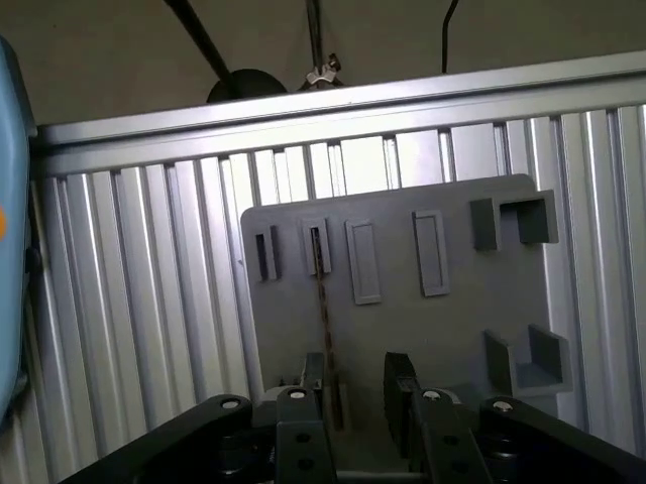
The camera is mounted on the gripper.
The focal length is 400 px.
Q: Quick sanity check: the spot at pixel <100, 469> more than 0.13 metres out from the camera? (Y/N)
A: N
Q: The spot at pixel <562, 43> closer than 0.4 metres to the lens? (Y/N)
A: N
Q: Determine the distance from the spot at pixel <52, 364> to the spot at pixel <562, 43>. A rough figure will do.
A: 1.29 metres
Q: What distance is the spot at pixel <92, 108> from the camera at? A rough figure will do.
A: 1.08 metres
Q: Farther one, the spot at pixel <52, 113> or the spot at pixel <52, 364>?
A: the spot at pixel <52, 113>
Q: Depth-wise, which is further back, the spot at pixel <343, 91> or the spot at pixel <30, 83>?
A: the spot at pixel <30, 83>
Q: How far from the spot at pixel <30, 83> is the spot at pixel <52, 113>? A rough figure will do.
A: 0.11 metres
